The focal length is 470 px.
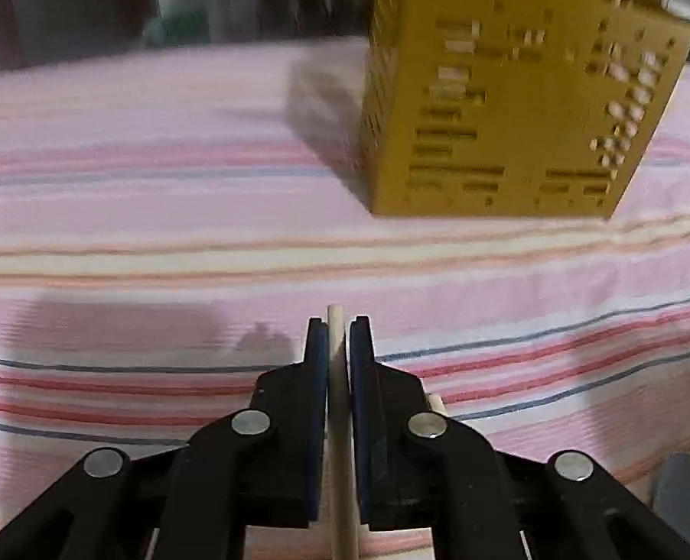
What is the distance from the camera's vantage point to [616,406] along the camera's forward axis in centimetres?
17.5

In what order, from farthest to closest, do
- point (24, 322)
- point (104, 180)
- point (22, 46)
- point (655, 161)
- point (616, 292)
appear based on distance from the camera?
point (22, 46) > point (655, 161) > point (104, 180) > point (616, 292) > point (24, 322)

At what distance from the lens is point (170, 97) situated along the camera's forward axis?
0.285 meters

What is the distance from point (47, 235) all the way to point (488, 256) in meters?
0.223

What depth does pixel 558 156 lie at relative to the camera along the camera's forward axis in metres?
0.215

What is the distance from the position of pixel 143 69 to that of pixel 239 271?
21.2 centimetres

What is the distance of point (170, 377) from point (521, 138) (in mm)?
187

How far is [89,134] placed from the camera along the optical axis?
0.257 meters

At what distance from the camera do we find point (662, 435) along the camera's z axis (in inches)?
6.52

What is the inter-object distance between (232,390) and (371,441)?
0.112m

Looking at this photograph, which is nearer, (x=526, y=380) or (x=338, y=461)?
(x=338, y=461)

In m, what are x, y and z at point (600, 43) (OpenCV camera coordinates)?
(0.112, -0.099, 0.164)

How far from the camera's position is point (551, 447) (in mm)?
165

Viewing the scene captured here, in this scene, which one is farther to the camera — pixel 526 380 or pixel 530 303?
pixel 530 303

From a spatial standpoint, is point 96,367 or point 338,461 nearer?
point 338,461

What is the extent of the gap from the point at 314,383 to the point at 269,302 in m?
0.114

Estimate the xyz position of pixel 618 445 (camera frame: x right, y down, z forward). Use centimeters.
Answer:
(11.2, 7.3, 16.4)

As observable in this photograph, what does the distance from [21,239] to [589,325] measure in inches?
11.17

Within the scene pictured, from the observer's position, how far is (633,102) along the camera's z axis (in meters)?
0.189

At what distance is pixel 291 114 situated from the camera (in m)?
0.281

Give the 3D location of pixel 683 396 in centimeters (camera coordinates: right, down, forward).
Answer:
(15.9, 6.1, 17.7)

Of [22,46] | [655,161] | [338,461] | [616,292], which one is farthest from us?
[22,46]

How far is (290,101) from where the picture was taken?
29.1cm
